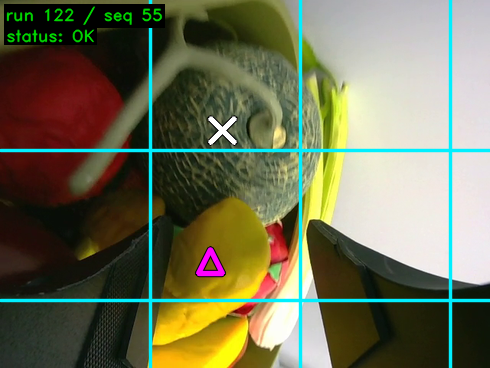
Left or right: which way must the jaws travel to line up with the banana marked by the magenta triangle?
Left.

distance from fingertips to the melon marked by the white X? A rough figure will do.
2 inches.

